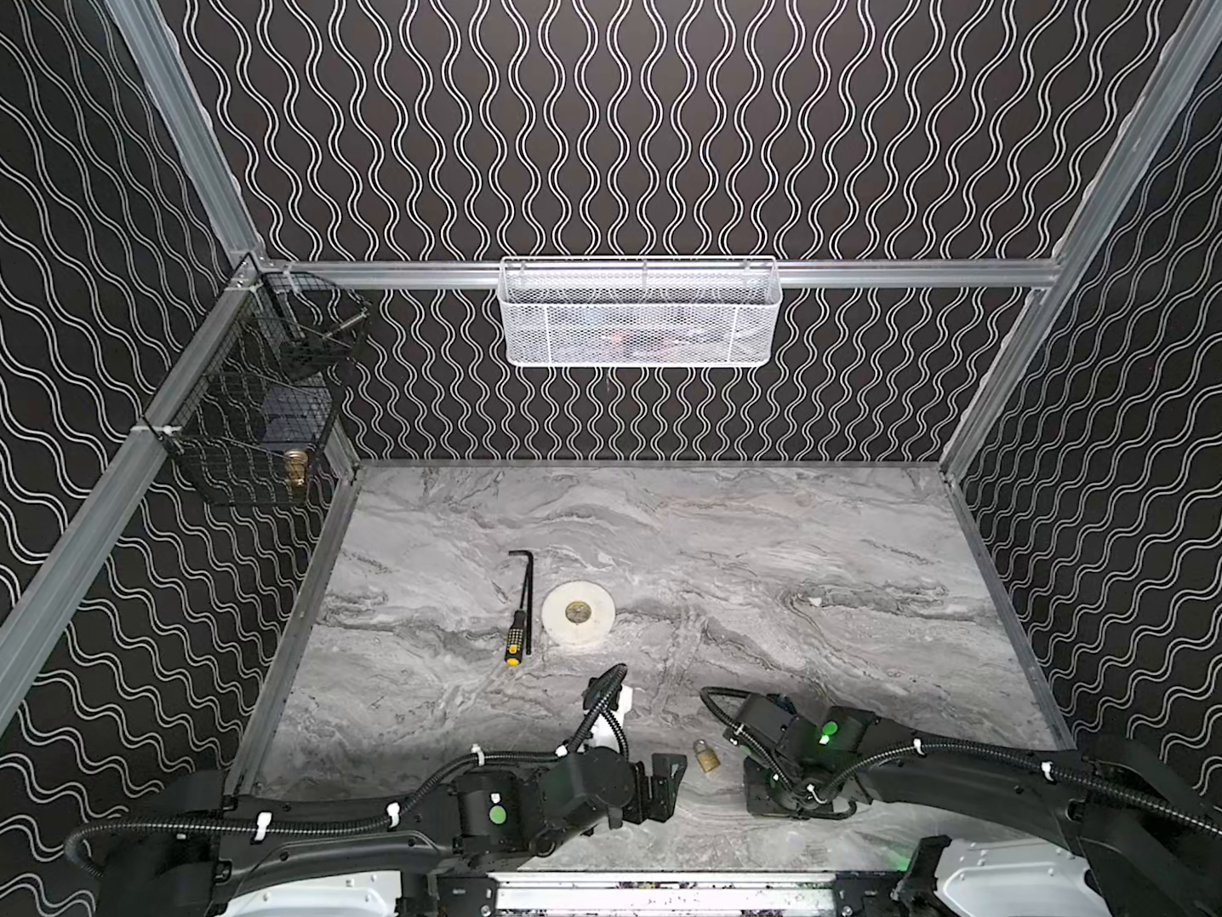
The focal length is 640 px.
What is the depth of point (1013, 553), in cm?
107.6
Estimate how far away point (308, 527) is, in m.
1.135
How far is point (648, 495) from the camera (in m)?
1.177
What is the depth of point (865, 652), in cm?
98.0
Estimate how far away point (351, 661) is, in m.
0.968
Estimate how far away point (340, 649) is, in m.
0.981
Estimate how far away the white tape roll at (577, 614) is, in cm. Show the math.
Edges: (553, 590), (601, 638)
Physical size ≈ 11.3 cm
Size in pixels = √((601 − 553)² + (638 − 590)²) = 68 px
Distance = focal length × physical size / size in pixels = 640 × 11.3 / 68 = 106.4 cm
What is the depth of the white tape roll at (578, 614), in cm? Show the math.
Edges: (554, 638), (603, 590)
Physical size ≈ 11.2 cm
Size in pixels = √((603 − 554)² + (638 − 590)²) = 69 px
Distance = focal length × physical size / size in pixels = 640 × 11.2 / 69 = 103.9 cm
